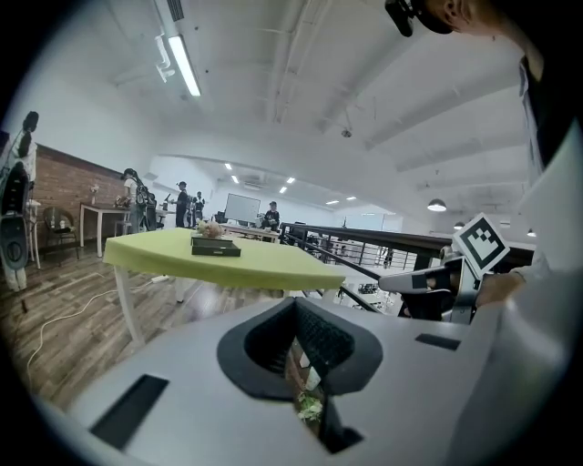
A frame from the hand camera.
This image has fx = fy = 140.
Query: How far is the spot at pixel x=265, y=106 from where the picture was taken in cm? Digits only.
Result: 229
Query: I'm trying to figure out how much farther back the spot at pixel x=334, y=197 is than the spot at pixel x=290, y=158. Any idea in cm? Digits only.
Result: 269
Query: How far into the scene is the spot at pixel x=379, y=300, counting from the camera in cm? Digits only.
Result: 401
